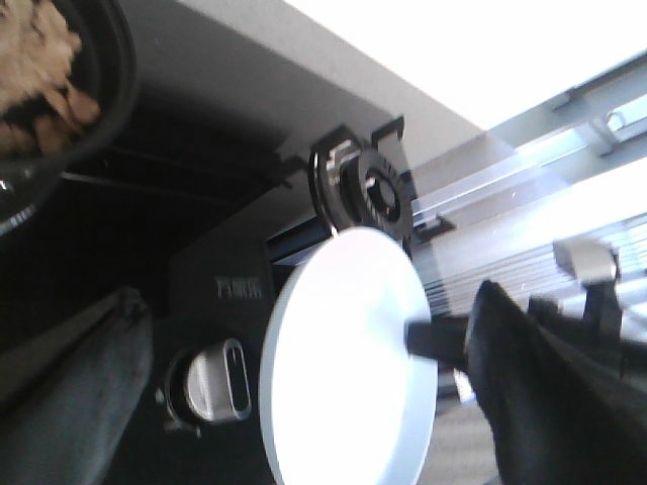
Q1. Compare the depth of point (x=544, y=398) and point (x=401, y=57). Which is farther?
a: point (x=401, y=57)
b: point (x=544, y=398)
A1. a

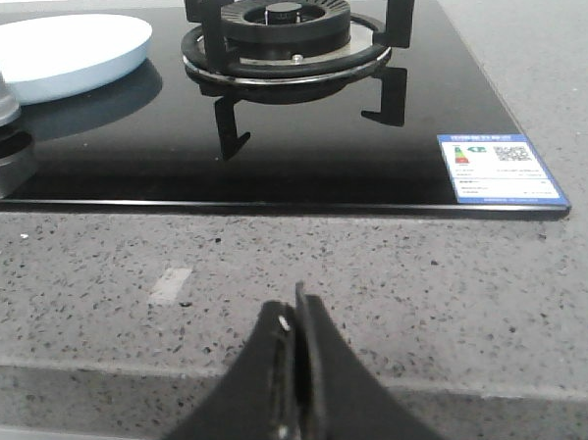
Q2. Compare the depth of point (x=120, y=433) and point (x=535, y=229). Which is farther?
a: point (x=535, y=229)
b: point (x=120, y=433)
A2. a

